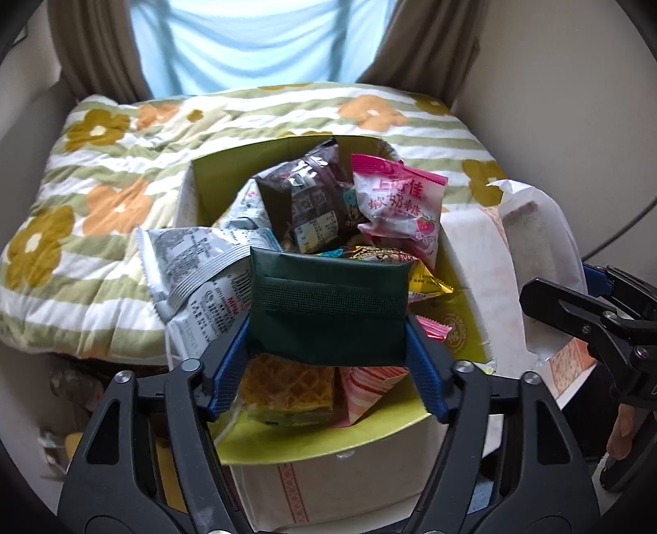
200 mm — is the spot at pixel column 385, row 313 closer than that to the camera?
Yes.
is the spot at pixel column 220, row 370 further away than 30 mm from cam
Yes.
The spot at pixel column 278, row 406 — depth? Roughly is fine.
I'd say 163 mm.
From the viewpoint of this shot, is the spot at pixel column 288, row 377 under 200 mm away?
Yes.
Which is closest to the camera between the spot at pixel column 533, row 176 and the spot at pixel column 326, row 264?
the spot at pixel column 326, row 264
depth from camera for the spot at pixel column 193, row 119
Roughly is fine.
I'd estimate 748 mm.
How far is the spot at pixel column 220, row 370 to the spot at pixel column 533, row 176? Roughly is fine.
Looks like 1223 mm.
